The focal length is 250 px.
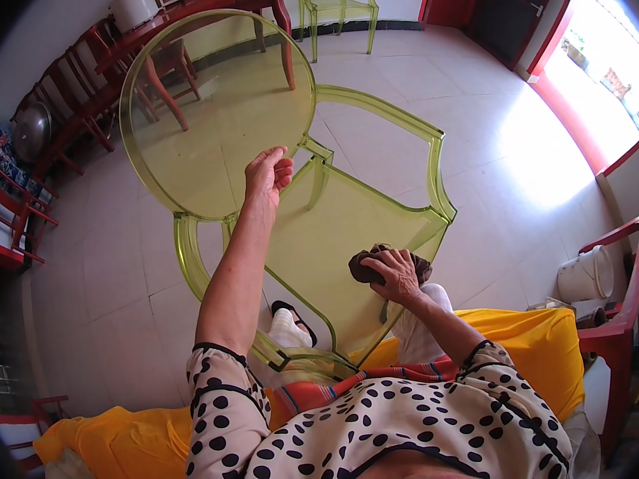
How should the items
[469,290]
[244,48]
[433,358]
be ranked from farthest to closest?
[244,48] → [469,290] → [433,358]

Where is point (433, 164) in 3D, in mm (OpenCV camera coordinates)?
(266, -177, 509)

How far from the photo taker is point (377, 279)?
0.506m

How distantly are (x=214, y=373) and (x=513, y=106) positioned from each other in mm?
2906

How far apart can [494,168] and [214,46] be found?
7.824ft

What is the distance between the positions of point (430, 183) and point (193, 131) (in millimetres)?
1441

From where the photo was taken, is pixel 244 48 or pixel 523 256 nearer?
pixel 523 256

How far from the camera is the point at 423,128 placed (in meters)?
0.456

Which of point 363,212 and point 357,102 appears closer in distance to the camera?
point 357,102

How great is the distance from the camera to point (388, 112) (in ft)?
1.534

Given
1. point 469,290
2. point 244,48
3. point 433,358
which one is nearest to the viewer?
point 433,358

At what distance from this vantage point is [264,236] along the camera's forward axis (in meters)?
0.348

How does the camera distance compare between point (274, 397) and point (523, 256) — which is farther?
point (523, 256)

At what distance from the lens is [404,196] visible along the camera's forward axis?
3.709 ft

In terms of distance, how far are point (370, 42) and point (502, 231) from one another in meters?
1.723

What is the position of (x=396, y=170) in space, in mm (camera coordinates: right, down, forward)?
(388, -351, 1173)

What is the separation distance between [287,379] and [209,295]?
285mm

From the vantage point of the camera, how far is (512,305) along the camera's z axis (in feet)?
3.098

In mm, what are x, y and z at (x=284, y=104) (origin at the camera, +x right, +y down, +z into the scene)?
(-197, -756, 1220)

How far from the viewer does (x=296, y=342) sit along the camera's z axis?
519 millimetres

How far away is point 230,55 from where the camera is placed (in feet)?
5.199

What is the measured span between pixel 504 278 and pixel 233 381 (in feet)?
4.331

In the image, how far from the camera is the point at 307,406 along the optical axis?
1.364ft
